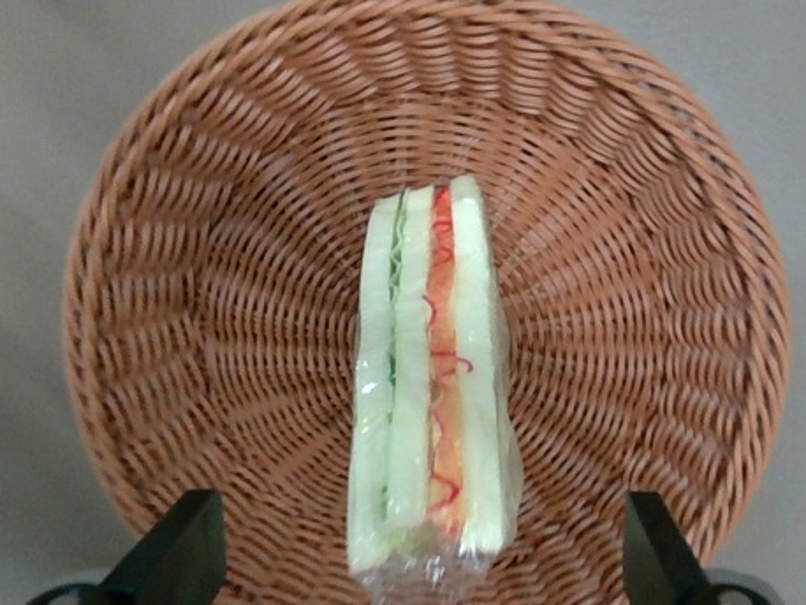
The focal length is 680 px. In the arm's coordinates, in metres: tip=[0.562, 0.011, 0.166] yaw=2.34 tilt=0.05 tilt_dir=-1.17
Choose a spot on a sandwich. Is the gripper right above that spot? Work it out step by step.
Sandwich: at (426, 382)
Where the gripper would land: (449, 416)
Offset right in the picture: about -0.008 m
Offset up in the picture: about 0.009 m
Picture right, in the arm's axes = (cos(yaw), sin(yaw)) = (cos(2.34), sin(2.34)) = (-0.696, 0.718)
Picture up, in the arm's axes = (-sin(yaw), cos(yaw)) = (-0.718, -0.696)
Move = offset right * picture right + offset up * picture up = -0.008 * (-0.696, 0.718) + 0.009 * (-0.718, -0.696) = (-0.001, -0.012) m
New position = tip + move = (0.562, 0.011) + (-0.001, -0.012) = (0.561, -0.001) m
Distance to move = sqrt((-0.001)^2 + (-0.012)^2) = 0.012 m
Lined up (within 0.02 m)? 0.012 < 0.02, so yes
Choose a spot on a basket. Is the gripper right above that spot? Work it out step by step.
Basket: at (196, 169)
Where the gripper would land: (449, 416)
Offset right in the picture: about -0.110 m
Offset up in the picture: about 0.082 m
Picture right, in the arm's axes = (cos(yaw), sin(yaw)) = (cos(2.34), sin(2.34)) = (-0.696, 0.718)
Picture up, in the arm's axes = (-sin(yaw), cos(yaw)) = (-0.718, -0.696)
Move = offset right * picture right + offset up * picture up = -0.110 * (-0.696, 0.718) + 0.082 * (-0.718, -0.696) = (0.018, -0.136) m
New position = tip + move = (0.562, 0.011) + (0.018, -0.136) = (0.580, -0.125) m
Distance to move = sqrt(0.018^2 + (-0.136)^2) = 0.137 m
Lined up (within 0.02 m)? 0.137 >= 0.02, so no
